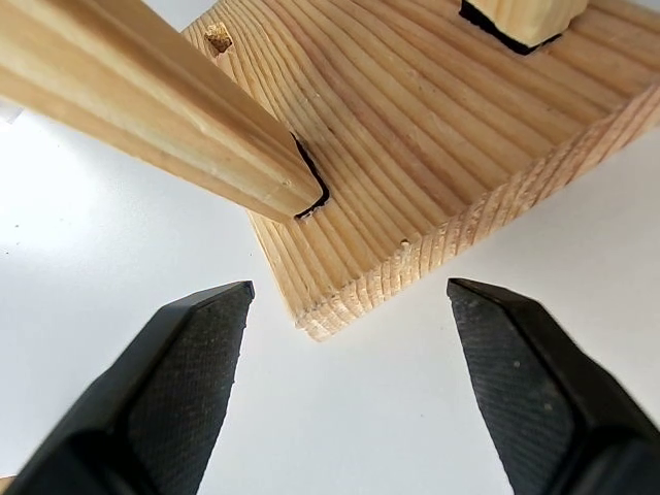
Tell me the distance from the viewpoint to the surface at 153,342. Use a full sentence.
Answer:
Looking through the camera, the surface at 153,342 is about 60 millimeters away.
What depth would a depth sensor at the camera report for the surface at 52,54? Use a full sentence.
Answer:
The surface at 52,54 has a depth from the camera of 61 millimeters.
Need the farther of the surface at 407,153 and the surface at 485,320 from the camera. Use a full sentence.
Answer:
Comparing the surface at 407,153 with the surface at 485,320, the object at greater depth is the surface at 407,153.
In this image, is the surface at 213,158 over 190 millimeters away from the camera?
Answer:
no
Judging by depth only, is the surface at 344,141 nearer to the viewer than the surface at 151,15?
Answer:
no
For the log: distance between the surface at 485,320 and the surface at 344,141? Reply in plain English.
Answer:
Straight-line distance, the surface at 485,320 to the surface at 344,141: 85 millimeters.
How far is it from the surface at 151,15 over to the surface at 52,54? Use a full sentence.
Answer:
The 3D distance between the surface at 151,15 and the surface at 52,54 comes to 26 millimeters.
